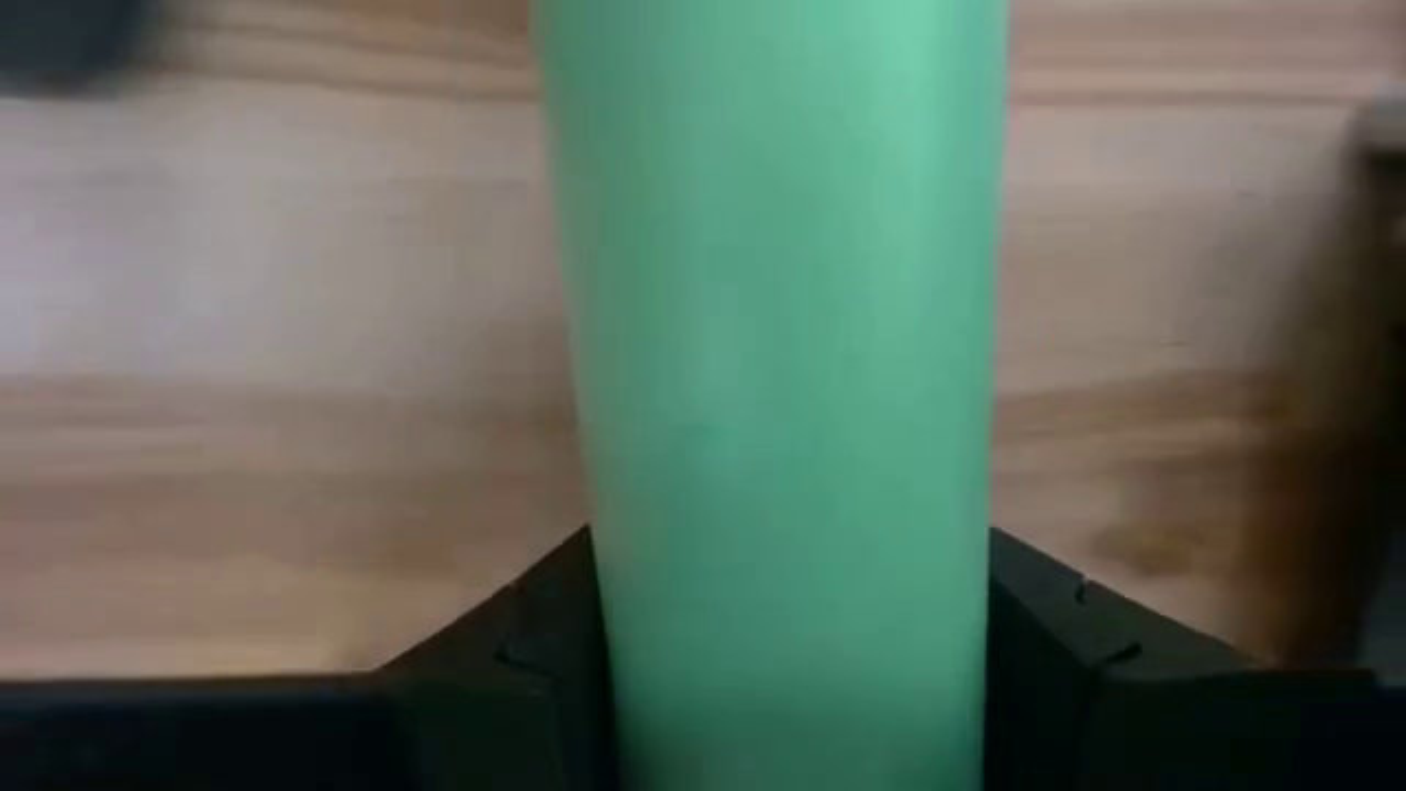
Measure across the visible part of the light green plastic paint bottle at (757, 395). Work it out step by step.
Actual size ≈ 3.9 cm
Endpoints: (578, 395), (991, 395)
Apparent size = 991 - 578 = 413 px
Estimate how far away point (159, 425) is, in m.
0.134
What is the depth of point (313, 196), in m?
0.123
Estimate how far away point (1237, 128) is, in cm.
11.8
